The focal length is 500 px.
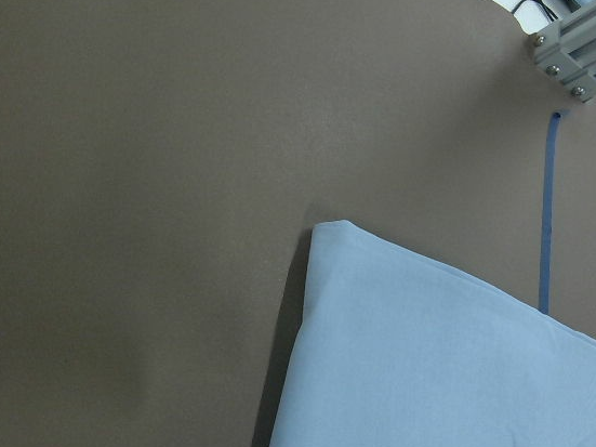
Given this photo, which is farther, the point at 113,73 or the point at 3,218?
the point at 113,73

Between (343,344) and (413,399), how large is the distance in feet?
0.166

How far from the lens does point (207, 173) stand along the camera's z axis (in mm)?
234

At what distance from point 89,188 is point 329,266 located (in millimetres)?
117

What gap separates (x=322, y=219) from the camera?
26.0 cm

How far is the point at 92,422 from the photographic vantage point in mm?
184

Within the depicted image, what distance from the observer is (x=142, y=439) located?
0.624 feet

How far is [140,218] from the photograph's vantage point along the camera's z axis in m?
0.213

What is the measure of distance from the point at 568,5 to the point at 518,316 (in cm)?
56.5

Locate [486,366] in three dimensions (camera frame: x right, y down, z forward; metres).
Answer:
(0.109, 0.083, 0.288)

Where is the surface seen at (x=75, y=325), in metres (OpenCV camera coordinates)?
(-0.084, 0.038, 0.190)

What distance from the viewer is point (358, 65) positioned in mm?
303

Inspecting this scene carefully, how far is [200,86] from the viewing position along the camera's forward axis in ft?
0.802

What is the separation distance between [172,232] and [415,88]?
0.190 meters

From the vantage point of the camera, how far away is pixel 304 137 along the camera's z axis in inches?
10.56

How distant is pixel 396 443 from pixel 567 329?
0.164m

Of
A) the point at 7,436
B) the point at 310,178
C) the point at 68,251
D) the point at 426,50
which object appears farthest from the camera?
the point at 426,50

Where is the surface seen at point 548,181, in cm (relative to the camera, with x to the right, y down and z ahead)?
(18.6, -3.1, 37.1)

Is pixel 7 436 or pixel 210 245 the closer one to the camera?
pixel 7 436

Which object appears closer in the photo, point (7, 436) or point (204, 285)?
point (7, 436)

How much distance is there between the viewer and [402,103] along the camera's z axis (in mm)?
314

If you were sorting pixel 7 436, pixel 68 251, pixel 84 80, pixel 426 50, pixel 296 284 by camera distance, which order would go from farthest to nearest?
pixel 426 50, pixel 296 284, pixel 84 80, pixel 68 251, pixel 7 436

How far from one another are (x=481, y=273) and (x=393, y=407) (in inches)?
4.26
